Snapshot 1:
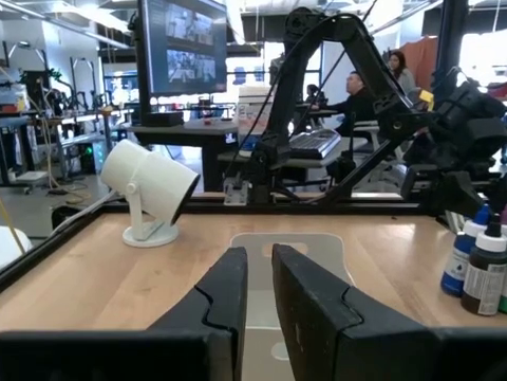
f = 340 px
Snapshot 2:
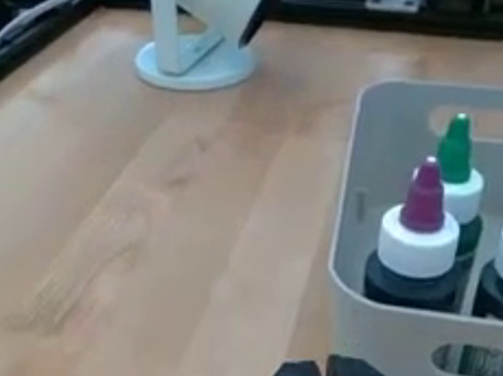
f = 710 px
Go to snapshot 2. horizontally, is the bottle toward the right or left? Right.
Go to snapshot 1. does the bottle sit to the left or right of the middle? Right.
